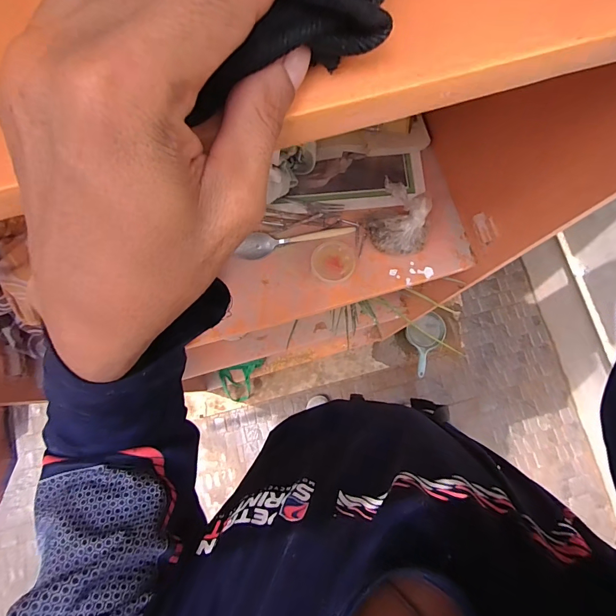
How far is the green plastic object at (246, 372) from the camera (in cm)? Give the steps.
Opposite edges: (227, 397), (265, 359)
True span ≈ 19.6 cm
Apparent span = sqrt((265 - 227)^2 + (397 - 359)^2) = 54 px
Focal length ≈ 380 px
Distance from the camera = focal length * true span / apparent span = 380 * 19.6 / 54 = 137.9 cm
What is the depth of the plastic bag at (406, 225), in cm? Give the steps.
Opposite edges: (403, 184), (376, 249)
True span ≈ 9.9 cm
Apparent span = sqrt((403 - 376)^2 + (249 - 184)^2) = 70 px
Distance from the camera = focal length * true span / apparent span = 380 * 9.9 / 70 = 53.7 cm
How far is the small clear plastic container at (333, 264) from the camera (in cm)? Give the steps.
Opposite edges: (310, 261), (356, 261)
True span ≈ 6.7 cm
Apparent span = 356 - 310 = 46 px
Distance from the camera = focal length * true span / apparent span = 380 * 6.7 / 46 = 55.3 cm
